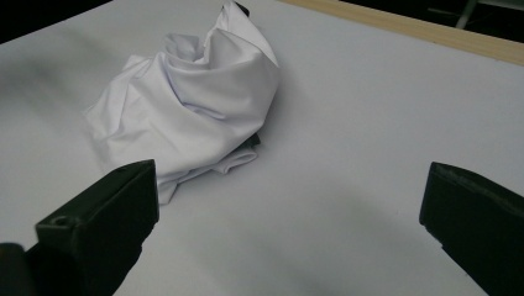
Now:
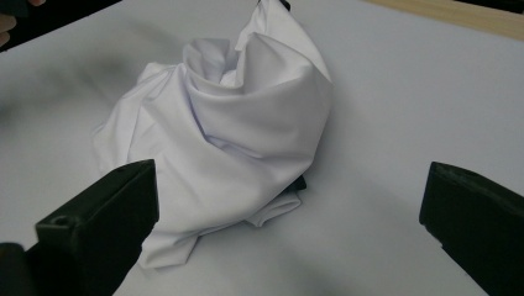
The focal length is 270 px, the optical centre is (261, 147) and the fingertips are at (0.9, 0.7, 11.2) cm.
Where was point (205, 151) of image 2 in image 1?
[182, 114]
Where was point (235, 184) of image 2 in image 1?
[205, 138]
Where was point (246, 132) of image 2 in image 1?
[213, 98]
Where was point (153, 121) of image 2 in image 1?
[140, 95]
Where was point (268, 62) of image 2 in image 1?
[228, 49]
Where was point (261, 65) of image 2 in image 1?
[223, 51]
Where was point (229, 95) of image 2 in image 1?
[199, 70]
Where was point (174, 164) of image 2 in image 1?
[158, 126]
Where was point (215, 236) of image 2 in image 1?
[190, 183]
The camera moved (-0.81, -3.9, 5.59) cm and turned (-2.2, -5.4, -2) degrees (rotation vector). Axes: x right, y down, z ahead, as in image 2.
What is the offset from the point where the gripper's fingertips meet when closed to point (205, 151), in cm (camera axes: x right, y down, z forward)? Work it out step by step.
In image 1: (182, 114)
Lens distortion: small
Corrected for the turn = (182, 114) rotated by (2.2, 5.4, 2) degrees = (210, 102)
Disparity in y = 102 − 151 = -49 px
Pixels from centre = 102 − 147 = -45 px
Depth = (focal length × move down − pixels from centre × move ahead) / disparity = (270 × (-3.9) − (-45) × 5.59) / (-49) = (-1053 − (-251.55)) / (-49) = -801.45 / (-49) = 16.4 cm
Right of the camera = (x − centre x) × depth / focal length = (205 − 261) × 16.4 / 270 = -3.4 cm
Down from the camera = (y − centre y) × depth / focal length = (151 − 147) × 16.4 / 270 = 0.2 cm
Offset = (right, down, depth) − fingertips = (-3.4, 0.2, 16.4) − (0.9, 0.7, 11.2) = (-4.3, -0.5, 5.2) cm
Between the fingers? no
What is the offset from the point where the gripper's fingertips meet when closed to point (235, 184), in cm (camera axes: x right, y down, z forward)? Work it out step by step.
In image 1: (205, 138)
Lens distortion: small
Corrected for the turn = (205, 138) rotated by (2.2, 5.4, 2) degrees = (232, 126)
Disparity in y = 126 − 184 = -58 px
Pixels from centre = 126 − 147 = -21 px
Depth = (focal length × move down − pixels from centre × move ahead) / disparity = (270 × (-3.9) − (-21) × 5.59) / (-58) = (-1053 − (-117.39)) / (-58) = -935.61 / (-58) = 16.1 cm
Right of the camera = (x − centre x) × depth / focal length = (235 − 261) × 16.1 / 270 = -1.6 cm
Down from the camera = (y − centre y) × depth / focal length = (184 − 147) × 16.1 / 270 = 2.2 cm
Offset = (right, down, depth) − fingertips = (-1.6, 2.2, 16.1) − (0.9, 0.7, 11.2) = (-2.5, 1.5, 4.9) cm
Between the fingers? no
